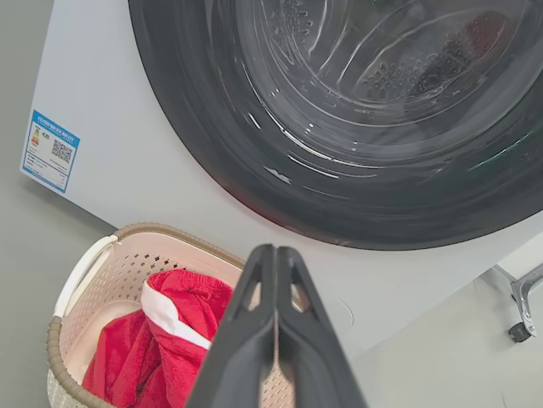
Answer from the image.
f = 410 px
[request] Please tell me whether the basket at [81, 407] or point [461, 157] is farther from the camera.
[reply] point [461, 157]
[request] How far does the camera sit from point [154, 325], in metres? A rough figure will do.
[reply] 0.42
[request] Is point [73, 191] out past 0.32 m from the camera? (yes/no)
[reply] Yes.
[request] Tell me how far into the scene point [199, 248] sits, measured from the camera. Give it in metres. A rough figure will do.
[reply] 0.50
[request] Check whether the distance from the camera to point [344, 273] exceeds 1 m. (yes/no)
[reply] No.
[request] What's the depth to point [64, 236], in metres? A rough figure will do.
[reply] 0.57
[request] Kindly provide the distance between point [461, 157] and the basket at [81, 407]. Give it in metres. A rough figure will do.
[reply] 0.40
